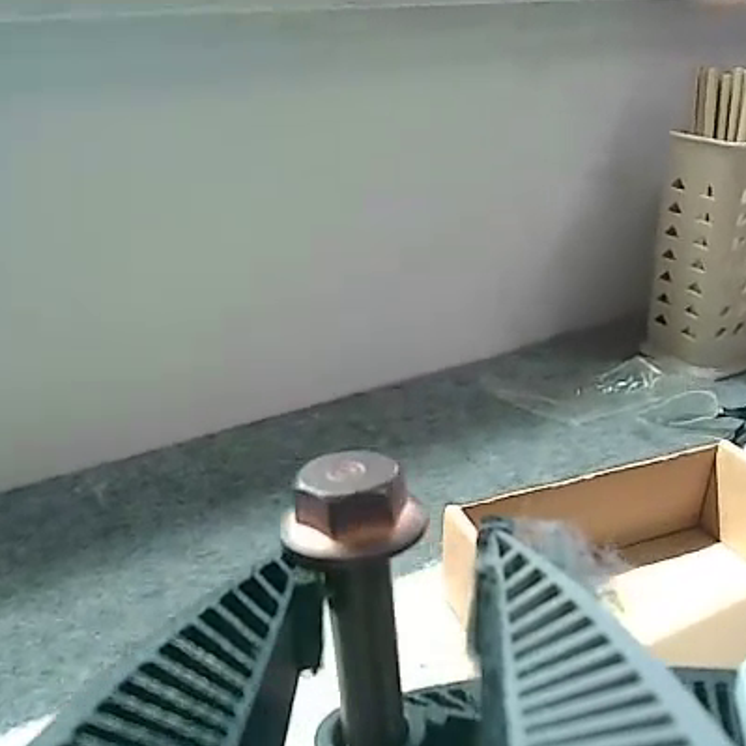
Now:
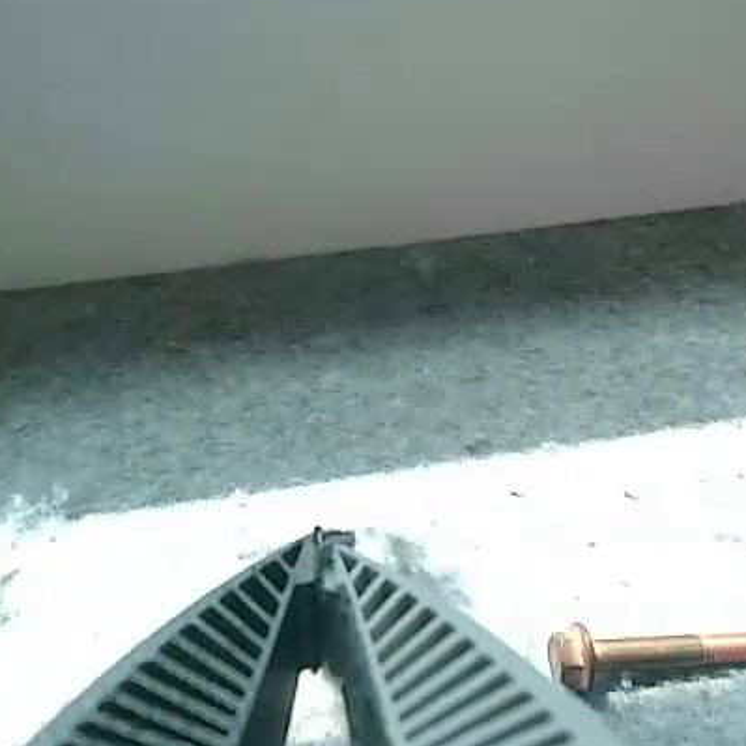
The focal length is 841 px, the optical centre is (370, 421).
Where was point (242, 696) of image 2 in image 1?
on the gripper
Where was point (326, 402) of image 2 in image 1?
[2, 649]
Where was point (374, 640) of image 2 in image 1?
on the gripper
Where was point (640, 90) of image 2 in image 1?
[270, 310]
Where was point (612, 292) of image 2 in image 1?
[277, 485]
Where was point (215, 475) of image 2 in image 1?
out of view
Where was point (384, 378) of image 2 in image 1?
[63, 610]
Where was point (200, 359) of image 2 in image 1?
out of view
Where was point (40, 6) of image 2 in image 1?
out of view
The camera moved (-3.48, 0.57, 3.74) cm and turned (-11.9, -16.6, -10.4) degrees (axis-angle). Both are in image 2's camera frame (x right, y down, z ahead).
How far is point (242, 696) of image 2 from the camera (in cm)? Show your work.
Same point in image 1: it moves with the camera, so can't triangulate
Depth ≈ 9.8 cm
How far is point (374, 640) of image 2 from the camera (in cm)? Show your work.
Same point in image 1: it moves with the camera, so can't triangulate
Depth ≈ 10.7 cm
